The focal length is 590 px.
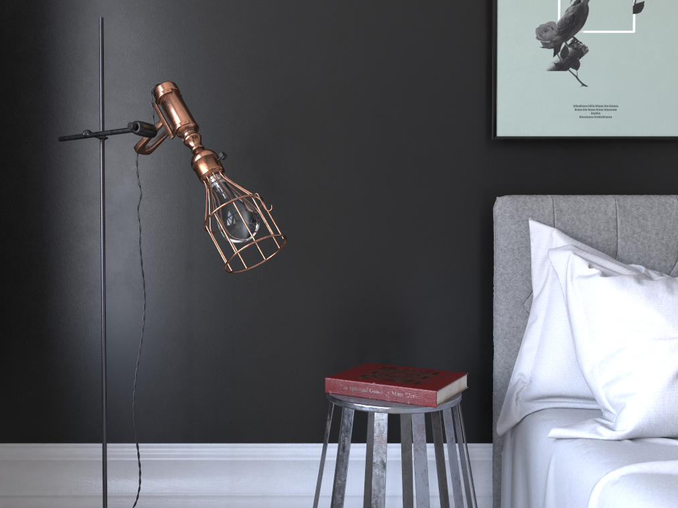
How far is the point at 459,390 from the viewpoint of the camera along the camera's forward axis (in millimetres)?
1744

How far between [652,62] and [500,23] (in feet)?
1.98

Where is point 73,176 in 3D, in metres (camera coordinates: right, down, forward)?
(-1.05, -0.31, 2.34)

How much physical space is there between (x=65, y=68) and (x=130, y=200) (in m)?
0.57

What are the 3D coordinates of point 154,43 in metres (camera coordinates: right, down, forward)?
(-0.72, -0.82, 2.34)

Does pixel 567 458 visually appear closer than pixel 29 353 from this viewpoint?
Yes

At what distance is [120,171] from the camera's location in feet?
7.68

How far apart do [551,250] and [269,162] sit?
110cm

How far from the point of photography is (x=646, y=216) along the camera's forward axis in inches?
86.0

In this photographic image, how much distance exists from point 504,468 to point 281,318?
995mm

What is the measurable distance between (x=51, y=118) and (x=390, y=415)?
5.82 ft

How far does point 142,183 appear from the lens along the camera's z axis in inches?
92.2

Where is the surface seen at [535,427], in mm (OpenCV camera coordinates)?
(608, 537, 1828)

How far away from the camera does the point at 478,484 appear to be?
2326 mm

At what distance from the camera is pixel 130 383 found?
7.69ft

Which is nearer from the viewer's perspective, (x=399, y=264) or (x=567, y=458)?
(x=567, y=458)

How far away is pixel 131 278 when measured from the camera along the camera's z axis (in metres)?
2.34

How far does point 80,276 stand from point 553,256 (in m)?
1.78

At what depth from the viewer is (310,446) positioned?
7.67ft

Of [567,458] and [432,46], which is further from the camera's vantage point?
[432,46]

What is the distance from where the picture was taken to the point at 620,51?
229 cm
